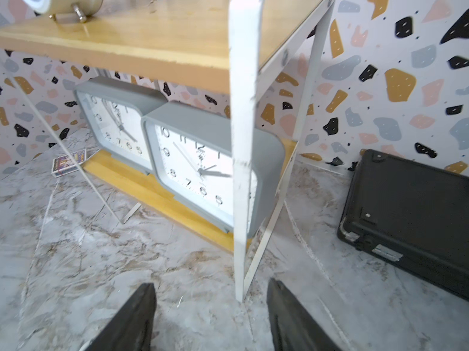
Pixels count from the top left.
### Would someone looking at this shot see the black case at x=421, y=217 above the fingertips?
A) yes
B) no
A

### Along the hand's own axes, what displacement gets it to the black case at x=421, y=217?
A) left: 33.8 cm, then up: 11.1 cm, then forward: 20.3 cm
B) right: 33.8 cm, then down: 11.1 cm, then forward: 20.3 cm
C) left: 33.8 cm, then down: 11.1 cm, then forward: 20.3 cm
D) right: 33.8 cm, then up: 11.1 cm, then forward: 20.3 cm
B

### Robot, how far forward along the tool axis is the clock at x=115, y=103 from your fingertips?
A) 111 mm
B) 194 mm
B

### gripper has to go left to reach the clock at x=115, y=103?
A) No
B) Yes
B

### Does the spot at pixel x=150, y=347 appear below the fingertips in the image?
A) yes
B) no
A

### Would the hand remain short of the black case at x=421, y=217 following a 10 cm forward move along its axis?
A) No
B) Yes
B

